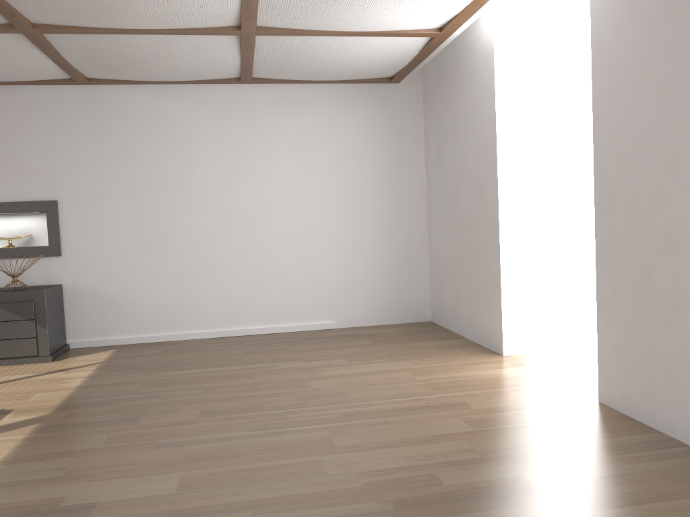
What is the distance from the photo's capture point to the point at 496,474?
2.40 m

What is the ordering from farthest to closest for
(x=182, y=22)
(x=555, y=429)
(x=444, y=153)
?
(x=444, y=153)
(x=182, y=22)
(x=555, y=429)

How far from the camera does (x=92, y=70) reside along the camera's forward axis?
15.7 feet

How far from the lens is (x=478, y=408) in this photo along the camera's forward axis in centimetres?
325

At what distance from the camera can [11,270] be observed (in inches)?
198

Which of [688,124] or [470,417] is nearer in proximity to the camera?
[688,124]

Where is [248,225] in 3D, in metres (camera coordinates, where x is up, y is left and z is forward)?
(0.31, 0.93, 5.76)

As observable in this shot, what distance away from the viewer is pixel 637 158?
285cm

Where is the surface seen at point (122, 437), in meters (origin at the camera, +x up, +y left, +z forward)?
(-0.91, 1.14, 3.05)

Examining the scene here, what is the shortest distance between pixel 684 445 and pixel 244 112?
14.8 feet

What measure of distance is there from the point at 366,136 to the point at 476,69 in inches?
59.7

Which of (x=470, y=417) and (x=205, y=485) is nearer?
(x=205, y=485)

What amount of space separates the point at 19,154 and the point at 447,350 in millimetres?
4138

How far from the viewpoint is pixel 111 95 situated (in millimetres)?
5486

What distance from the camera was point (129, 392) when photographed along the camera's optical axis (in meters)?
3.91

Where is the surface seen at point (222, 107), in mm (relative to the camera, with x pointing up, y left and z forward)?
(1433, 1165, 5659)

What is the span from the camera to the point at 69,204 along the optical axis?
547 cm

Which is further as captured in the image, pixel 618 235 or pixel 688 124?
pixel 618 235

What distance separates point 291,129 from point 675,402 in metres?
4.15

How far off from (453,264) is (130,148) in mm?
3160

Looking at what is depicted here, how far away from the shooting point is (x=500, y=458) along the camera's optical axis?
2562 millimetres

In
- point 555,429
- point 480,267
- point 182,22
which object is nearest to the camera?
point 555,429

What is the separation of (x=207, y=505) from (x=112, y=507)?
0.37 meters
